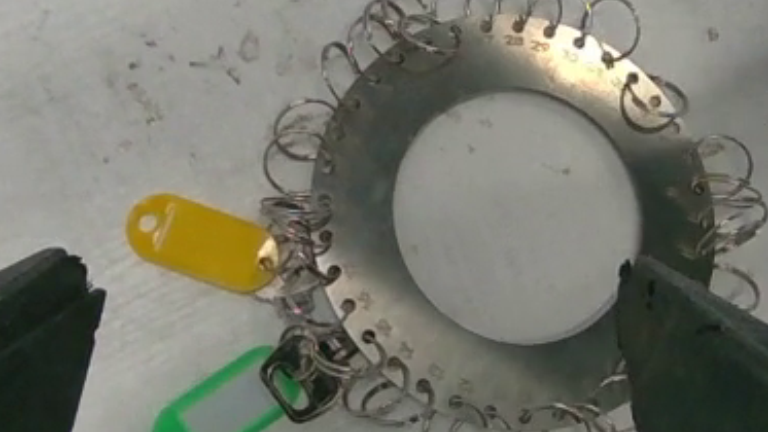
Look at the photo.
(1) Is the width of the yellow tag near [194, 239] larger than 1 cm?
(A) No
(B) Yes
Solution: B
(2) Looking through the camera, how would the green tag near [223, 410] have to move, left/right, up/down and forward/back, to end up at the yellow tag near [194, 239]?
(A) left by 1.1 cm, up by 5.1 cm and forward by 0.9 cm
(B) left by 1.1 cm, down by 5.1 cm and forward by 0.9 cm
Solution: A
